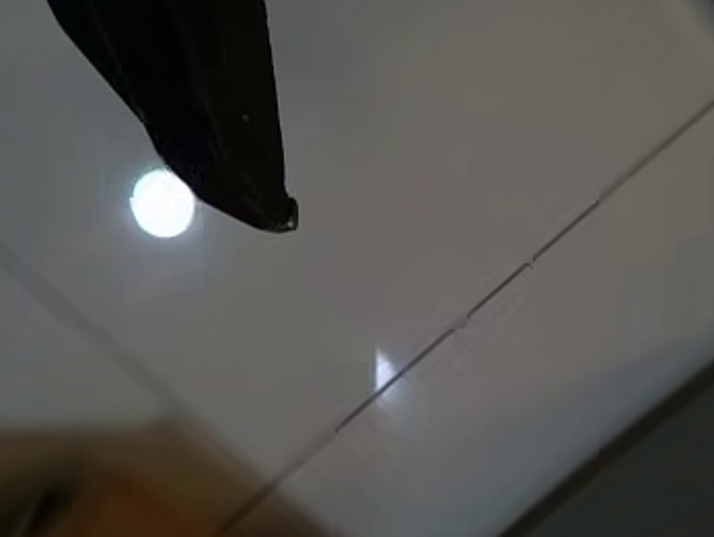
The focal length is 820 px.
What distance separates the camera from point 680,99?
0.609 meters

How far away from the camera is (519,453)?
0.726 meters

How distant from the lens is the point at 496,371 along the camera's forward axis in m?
0.695

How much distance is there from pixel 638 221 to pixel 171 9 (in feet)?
2.036

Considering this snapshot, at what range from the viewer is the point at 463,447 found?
0.723 m

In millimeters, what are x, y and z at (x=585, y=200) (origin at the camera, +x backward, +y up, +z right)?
(-636, 54, 181)

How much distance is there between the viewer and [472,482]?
0.735 metres

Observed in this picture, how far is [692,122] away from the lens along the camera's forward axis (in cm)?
61.6

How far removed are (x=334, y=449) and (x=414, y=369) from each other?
0.342 ft

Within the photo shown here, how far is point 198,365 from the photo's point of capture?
69.1 centimetres

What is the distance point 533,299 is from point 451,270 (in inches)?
2.96

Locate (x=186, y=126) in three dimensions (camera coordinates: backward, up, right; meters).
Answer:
(-0.086, 0.014, -0.017)

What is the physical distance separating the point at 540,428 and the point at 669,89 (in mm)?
311

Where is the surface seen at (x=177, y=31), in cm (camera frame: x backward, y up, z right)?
(-7.7, 2.1, -1.6)

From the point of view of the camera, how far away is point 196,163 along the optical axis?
92mm

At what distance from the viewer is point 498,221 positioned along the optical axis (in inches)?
25.21
